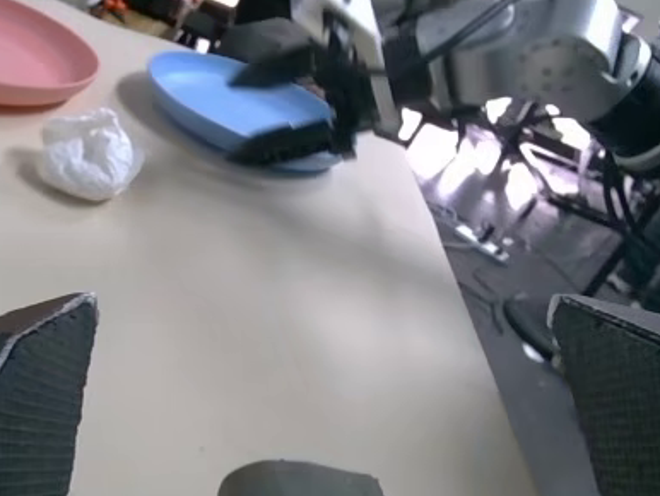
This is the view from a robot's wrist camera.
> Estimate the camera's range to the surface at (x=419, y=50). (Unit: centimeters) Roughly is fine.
42 centimeters
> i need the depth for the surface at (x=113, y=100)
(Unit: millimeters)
511 millimeters
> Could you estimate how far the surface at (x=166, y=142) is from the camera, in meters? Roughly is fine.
0.48 meters
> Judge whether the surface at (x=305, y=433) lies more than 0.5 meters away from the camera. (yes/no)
No
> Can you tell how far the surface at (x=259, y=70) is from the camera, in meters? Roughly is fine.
0.46 meters
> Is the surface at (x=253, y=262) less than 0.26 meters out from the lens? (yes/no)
No
